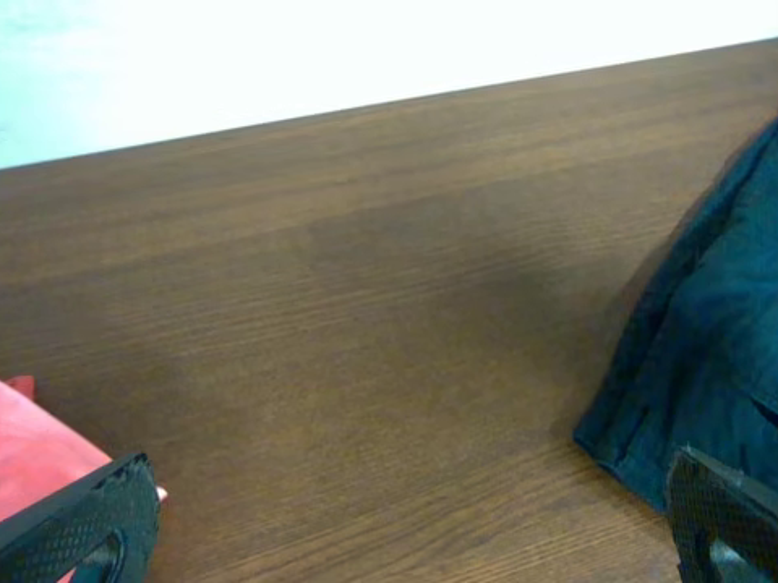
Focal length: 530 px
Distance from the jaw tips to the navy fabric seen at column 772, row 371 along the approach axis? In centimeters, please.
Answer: That'd be 21.2 centimeters.
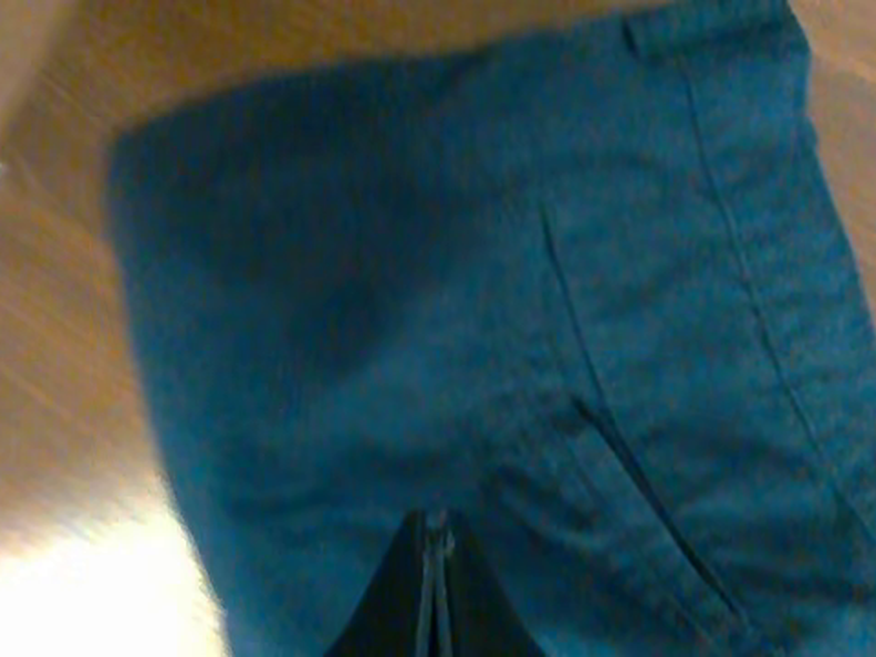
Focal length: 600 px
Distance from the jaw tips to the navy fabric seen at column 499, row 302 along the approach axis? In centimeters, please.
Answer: That'd be 21.4 centimeters.
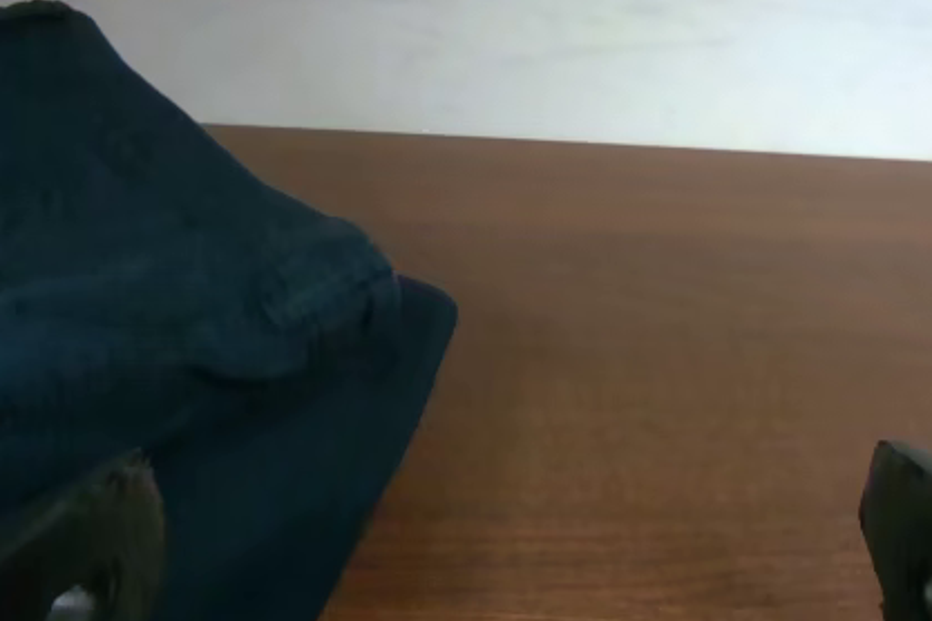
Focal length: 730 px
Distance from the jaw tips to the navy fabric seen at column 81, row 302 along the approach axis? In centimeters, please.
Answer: That'd be 8.8 centimeters.
